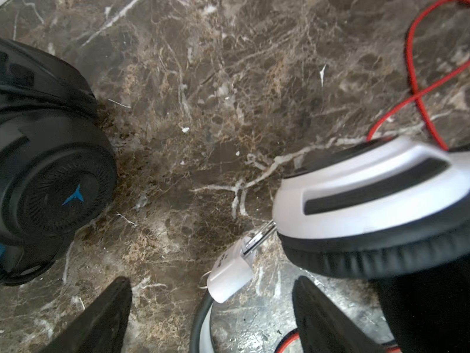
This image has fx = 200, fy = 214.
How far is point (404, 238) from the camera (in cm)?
8.0
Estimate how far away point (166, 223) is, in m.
0.19
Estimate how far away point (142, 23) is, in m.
0.21
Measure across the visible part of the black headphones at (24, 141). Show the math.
Actual span ~ 17.2 cm
Edge pixels: (24, 44), (24, 282)
Span in pixels = 282 - 44 = 238 px
